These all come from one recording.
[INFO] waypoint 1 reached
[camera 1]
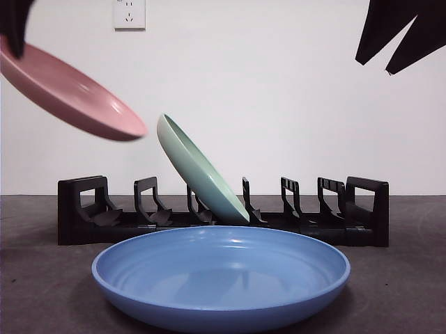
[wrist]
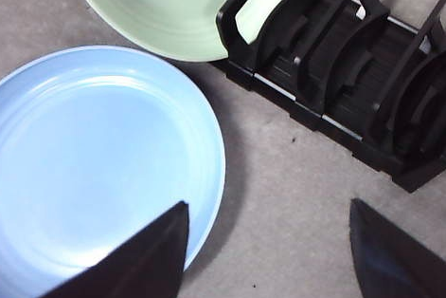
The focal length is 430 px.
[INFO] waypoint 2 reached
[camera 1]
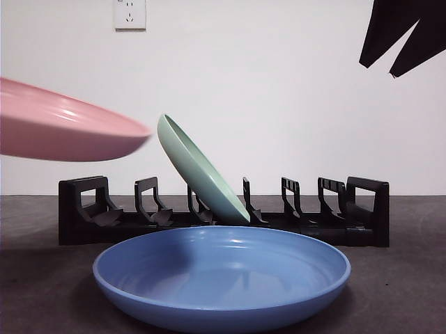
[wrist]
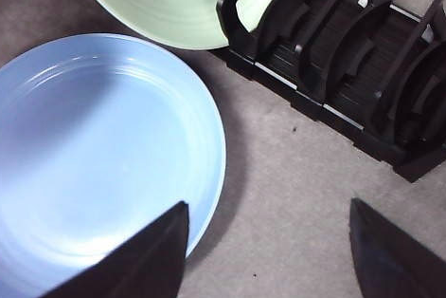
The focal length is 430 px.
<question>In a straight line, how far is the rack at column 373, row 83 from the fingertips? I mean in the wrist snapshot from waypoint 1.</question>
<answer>about 0.235 m</answer>
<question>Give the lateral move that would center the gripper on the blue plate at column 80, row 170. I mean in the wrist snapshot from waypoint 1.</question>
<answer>left 0.138 m</answer>
